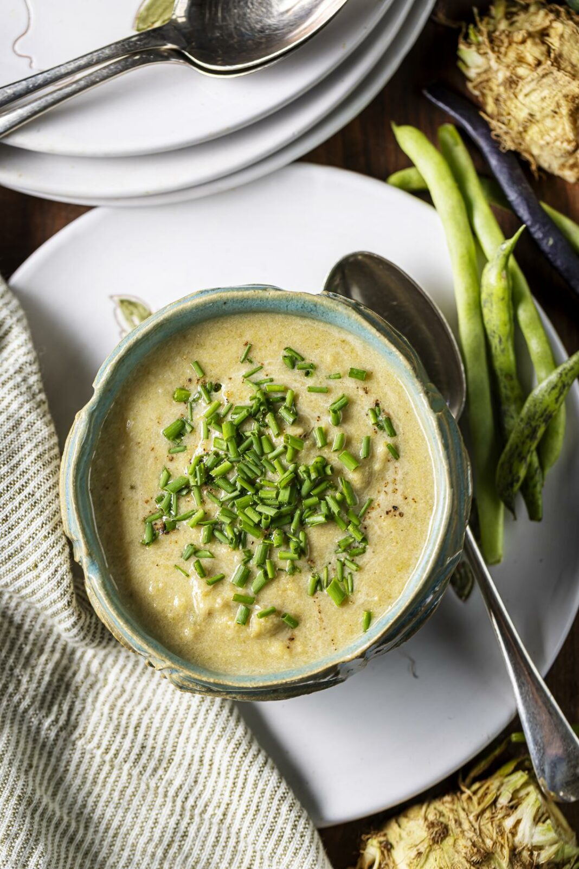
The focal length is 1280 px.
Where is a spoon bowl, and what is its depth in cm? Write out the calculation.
Location: (405, 317)
Edge pixels: (348, 255), (464, 399)
Size in the image = √((464 − 348)² + (399 − 255)²) = 185 px
Physical size ≈ 6.7 cm
Distance from the camera = focal length × physical size / size in the image = 1280 × 6.7 / 185 = 46.4 cm
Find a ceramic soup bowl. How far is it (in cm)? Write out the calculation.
Location: (425, 567)
Edge pixels: (75, 425), (460, 554)
Size in the image = √((460 − 75)² + (554 − 425)²) = 406 px
Physical size ≈ 12.6 cm
Distance from the camera = focal length × physical size / size in the image = 1280 × 12.6 / 406 = 39.7 cm
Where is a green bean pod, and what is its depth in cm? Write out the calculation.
Location: (466, 330)
Edge pixels: (424, 135), (501, 556)
Size in the image = √((501 − 424)² + (556 − 135)²) = 428 px
Physical size ≈ 15.5 cm
Distance from the camera = focal length × physical size / size in the image = 1280 × 15.5 / 428 = 46.4 cm
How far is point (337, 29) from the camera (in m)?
0.458
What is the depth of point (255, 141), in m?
0.466
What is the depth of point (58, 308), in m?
0.468
